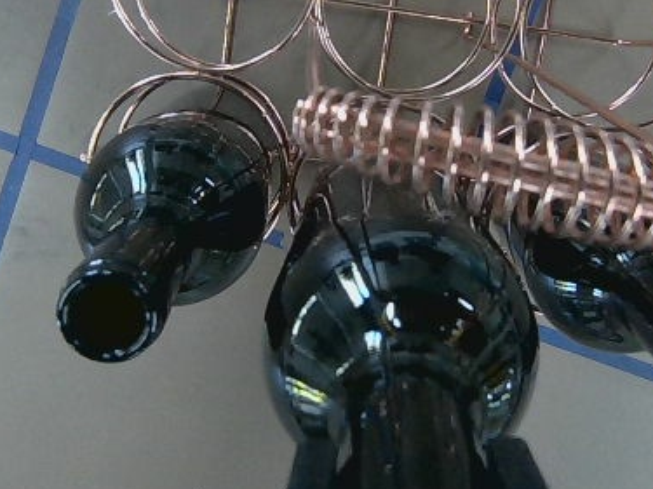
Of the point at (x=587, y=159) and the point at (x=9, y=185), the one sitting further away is the point at (x=9, y=185).
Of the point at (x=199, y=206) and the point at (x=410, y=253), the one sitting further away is the point at (x=199, y=206).
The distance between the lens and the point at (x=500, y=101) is 45.2 centimetres.
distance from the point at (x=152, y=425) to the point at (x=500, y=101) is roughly 28.3 centimetres
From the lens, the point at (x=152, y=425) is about 49.9 centimetres away.
